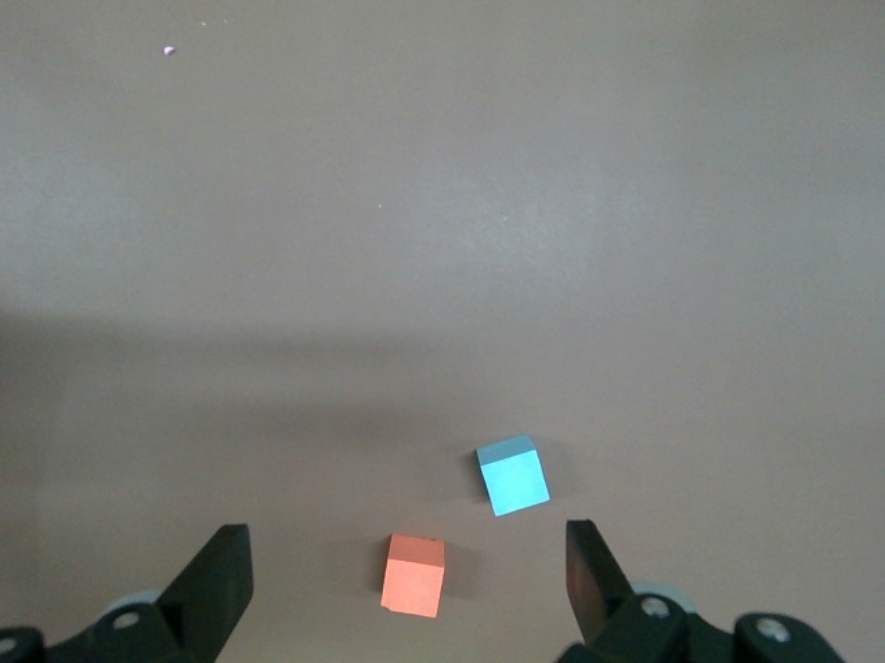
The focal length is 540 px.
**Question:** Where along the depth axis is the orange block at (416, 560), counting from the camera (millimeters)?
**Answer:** I'd estimate 579 millimeters.

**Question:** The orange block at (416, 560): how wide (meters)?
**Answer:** 0.059 meters wide.

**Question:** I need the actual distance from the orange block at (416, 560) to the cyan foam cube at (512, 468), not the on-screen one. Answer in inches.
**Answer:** 5.8 inches or so.

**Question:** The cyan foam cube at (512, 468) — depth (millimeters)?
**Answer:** Roughly 559 millimeters.

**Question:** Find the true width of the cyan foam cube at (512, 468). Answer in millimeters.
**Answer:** It measures about 61 millimeters.

